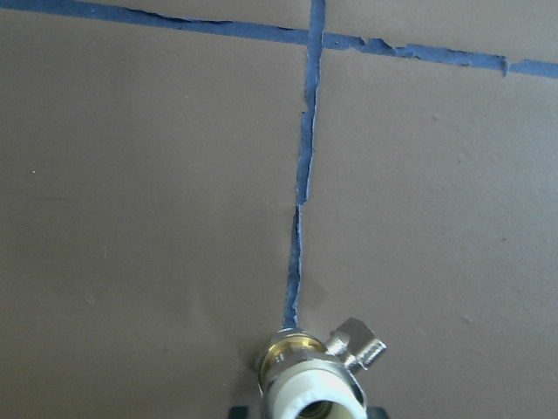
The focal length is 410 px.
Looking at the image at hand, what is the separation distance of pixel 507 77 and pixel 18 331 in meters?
0.336

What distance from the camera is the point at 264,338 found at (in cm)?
23.8

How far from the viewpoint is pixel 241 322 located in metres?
0.238

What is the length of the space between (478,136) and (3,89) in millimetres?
291

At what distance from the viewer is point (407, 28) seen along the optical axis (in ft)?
0.856

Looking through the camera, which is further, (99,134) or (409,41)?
(409,41)

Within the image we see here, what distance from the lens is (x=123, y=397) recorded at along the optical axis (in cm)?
22.8

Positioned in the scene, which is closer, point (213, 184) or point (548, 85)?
point (213, 184)

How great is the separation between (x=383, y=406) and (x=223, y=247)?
13.4cm

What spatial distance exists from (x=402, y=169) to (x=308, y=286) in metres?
0.093

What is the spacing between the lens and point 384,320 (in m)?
0.245

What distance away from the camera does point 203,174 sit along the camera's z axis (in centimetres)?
24.2

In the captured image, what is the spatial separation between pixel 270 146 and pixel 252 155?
0.042 feet

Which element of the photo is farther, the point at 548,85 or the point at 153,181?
the point at 548,85

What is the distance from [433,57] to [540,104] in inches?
3.06

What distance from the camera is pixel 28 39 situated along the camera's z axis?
23.9 centimetres

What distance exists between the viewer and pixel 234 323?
9.33 inches

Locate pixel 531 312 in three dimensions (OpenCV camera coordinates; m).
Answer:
(0.159, 0.063, 0.254)

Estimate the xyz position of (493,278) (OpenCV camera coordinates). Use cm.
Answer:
(13.4, 4.1, 25.4)

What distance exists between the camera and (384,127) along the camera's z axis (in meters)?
0.255

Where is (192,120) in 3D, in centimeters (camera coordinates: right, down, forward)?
(-5.2, -5.5, 24.4)
